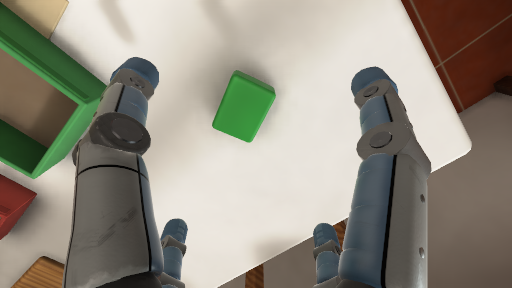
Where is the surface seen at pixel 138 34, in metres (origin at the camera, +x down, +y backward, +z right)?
(-0.106, -0.207, -0.114)

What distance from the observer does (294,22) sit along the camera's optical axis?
20.1cm

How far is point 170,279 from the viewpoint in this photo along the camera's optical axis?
10.5 cm

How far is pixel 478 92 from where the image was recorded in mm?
1010

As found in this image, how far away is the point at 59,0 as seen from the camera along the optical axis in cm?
19.2

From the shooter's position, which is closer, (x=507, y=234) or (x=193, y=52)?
(x=193, y=52)

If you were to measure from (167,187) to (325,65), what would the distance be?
25.7 centimetres

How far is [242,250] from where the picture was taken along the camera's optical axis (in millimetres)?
373

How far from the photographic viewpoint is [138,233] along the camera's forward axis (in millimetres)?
45

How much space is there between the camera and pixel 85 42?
21.1 cm

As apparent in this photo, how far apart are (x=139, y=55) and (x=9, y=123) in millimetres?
185

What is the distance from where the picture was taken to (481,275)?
0.66 metres

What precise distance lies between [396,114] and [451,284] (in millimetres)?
980

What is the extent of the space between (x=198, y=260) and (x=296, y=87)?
34.8 cm

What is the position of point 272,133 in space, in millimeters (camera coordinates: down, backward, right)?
(-13, -259, 20)

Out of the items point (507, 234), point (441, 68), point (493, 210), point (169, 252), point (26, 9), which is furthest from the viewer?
point (441, 68)

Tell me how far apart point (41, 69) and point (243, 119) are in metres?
0.18

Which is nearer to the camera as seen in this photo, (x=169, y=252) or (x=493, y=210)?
(x=169, y=252)

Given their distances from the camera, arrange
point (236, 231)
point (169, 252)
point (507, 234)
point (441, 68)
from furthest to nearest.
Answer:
1. point (441, 68)
2. point (507, 234)
3. point (236, 231)
4. point (169, 252)

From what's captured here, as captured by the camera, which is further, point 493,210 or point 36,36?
point 493,210

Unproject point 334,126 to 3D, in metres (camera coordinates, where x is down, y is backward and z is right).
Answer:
(-0.021, -0.254, 0.093)

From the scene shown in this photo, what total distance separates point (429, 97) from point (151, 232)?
294 mm

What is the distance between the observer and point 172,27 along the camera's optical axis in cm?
20.4
